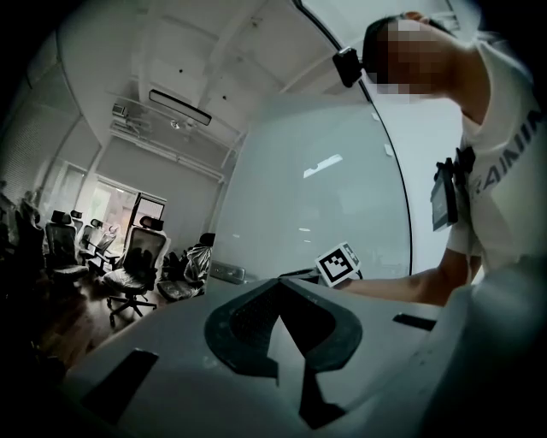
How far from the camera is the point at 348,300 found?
0.214 feet

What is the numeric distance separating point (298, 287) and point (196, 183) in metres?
3.604

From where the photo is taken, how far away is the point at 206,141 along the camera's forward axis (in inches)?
113.70

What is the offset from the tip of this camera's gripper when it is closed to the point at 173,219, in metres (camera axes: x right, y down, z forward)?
(-2.409, 0.002, 2.480)

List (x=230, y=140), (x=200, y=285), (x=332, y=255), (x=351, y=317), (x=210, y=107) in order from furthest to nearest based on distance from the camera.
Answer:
(x=230, y=140) > (x=210, y=107) > (x=200, y=285) > (x=332, y=255) > (x=351, y=317)

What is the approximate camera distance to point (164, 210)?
8.148ft

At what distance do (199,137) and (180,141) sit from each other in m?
0.489

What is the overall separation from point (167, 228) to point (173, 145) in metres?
2.013

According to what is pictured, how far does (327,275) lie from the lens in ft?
0.721

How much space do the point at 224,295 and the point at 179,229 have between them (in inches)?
134.53

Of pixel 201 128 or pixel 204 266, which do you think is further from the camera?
pixel 201 128

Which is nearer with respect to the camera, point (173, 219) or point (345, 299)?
point (345, 299)

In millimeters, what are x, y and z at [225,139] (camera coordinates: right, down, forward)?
(-1247, -1945, 2850)

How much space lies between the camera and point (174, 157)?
2518mm

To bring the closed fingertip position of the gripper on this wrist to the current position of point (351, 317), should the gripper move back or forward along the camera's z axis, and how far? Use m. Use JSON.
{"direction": "back", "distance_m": 0.057}

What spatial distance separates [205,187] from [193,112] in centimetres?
189.7

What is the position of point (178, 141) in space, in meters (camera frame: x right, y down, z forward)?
(-2.390, -1.871, 2.485)

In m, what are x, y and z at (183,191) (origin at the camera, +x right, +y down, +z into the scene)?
(-2.245, -0.637, 2.755)

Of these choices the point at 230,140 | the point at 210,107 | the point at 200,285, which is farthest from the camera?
the point at 230,140

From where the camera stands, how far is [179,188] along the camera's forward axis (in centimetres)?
269.7

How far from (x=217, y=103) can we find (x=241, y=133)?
0.835m

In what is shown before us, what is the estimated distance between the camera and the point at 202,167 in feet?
9.444

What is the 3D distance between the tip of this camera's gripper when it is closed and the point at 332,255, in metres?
0.162

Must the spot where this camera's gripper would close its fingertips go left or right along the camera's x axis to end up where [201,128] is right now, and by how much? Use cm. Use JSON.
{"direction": "left", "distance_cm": 171.0}

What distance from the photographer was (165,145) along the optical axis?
2.302 metres

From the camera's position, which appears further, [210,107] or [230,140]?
[230,140]

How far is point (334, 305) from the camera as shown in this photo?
0.061 m
